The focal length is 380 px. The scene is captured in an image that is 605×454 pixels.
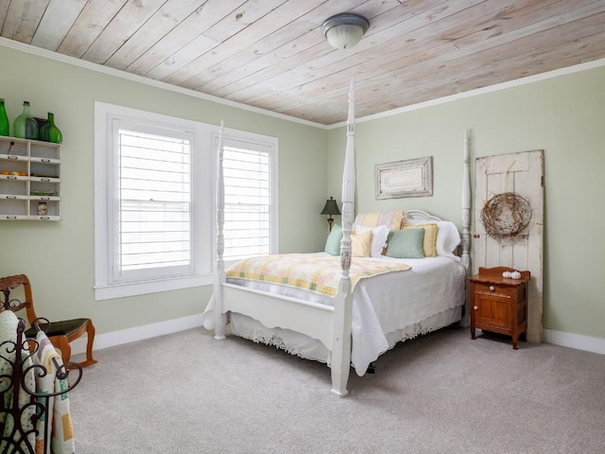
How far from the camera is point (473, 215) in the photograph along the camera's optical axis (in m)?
4.14

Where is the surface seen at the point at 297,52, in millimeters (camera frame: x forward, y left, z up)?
(3100, 42, 1407)

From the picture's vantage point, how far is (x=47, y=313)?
3.18 meters

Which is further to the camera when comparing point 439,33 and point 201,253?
point 201,253

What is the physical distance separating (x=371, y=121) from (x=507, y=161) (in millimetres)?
1785

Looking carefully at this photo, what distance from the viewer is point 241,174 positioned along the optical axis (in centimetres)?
454

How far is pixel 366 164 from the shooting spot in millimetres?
5090

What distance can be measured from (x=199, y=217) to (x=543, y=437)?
3.39 m

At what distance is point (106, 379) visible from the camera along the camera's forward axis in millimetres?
2785

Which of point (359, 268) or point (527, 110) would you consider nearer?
point (359, 268)

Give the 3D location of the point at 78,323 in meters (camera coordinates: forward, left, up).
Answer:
(2.96, 1.72, -0.75)

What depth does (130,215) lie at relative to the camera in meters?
3.63

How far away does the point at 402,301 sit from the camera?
3.13 m

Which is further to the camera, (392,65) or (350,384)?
(392,65)

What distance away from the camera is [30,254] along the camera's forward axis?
3.08 m

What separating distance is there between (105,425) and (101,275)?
5.28 feet

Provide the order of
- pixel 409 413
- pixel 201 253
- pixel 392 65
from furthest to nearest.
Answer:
pixel 201 253
pixel 392 65
pixel 409 413

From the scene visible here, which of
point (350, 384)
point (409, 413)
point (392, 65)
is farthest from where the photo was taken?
point (392, 65)

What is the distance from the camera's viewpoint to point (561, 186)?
11.6 feet

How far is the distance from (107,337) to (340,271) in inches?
89.7

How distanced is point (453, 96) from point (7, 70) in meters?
4.15

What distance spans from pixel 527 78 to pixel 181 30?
10.4 ft

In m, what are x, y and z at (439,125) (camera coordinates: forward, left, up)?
(4.39, -1.56, 1.16)
